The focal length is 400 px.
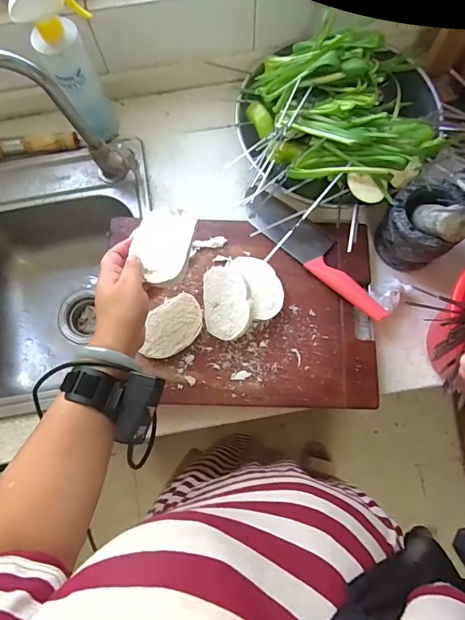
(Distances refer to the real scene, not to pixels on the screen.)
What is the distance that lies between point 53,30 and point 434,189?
1.800 ft

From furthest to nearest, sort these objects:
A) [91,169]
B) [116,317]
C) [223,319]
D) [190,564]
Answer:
1. [91,169]
2. [223,319]
3. [116,317]
4. [190,564]

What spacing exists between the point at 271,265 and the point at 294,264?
0.114 feet

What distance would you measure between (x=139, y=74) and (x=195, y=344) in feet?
1.650

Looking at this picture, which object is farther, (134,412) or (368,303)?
(368,303)

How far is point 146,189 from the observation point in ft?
2.210

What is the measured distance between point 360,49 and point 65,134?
480 millimetres

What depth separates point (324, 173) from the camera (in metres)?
0.539

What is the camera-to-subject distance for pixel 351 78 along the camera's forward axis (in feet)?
1.802

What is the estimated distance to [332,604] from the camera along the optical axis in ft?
0.906

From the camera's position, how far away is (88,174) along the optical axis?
69.2 centimetres

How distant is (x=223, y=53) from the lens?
711 millimetres

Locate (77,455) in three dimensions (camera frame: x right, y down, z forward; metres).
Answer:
(-0.146, 0.137, 0.376)

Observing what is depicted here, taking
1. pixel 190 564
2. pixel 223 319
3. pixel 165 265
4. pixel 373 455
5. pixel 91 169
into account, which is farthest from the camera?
pixel 373 455

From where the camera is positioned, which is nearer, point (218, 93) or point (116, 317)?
point (116, 317)

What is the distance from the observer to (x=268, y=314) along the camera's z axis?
0.557 m

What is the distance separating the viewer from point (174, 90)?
0.719 meters

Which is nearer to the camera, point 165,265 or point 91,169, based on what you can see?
point 165,265

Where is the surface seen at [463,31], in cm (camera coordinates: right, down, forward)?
(36.3, -44.0, 63.0)

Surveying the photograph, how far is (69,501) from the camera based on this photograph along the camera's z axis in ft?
1.189

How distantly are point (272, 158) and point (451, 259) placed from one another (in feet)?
1.052

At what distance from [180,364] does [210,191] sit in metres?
0.299

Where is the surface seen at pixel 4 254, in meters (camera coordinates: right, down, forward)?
(-0.400, -0.097, 0.702)
